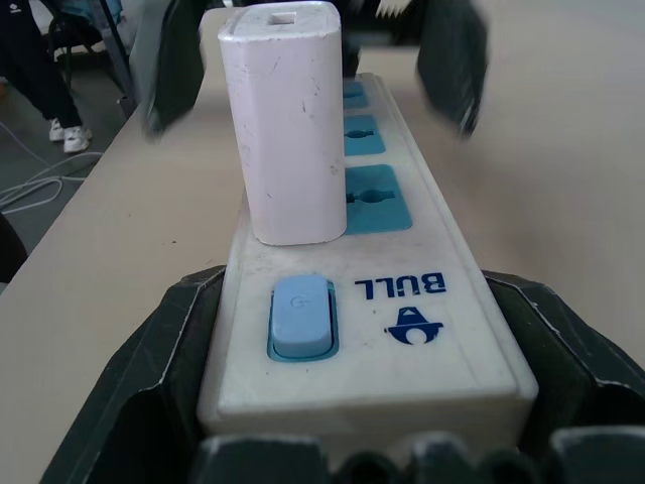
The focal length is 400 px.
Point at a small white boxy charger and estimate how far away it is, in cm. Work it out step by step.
Pixel: (285, 121)
Endpoints: (234, 128), (343, 119)
Size in the image = sqrt((343 - 234)^2 + (128 - 119)^2) = 109 px
True size ≈ 2.2 cm
Depth = focal length * true size / size in the image = 400 * 2.2 / 109 = 8.1 cm
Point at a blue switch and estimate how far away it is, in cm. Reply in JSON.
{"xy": [299, 318], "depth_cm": 7.1}
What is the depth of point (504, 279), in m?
0.085
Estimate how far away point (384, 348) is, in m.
0.070
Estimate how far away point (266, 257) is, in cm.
8.9
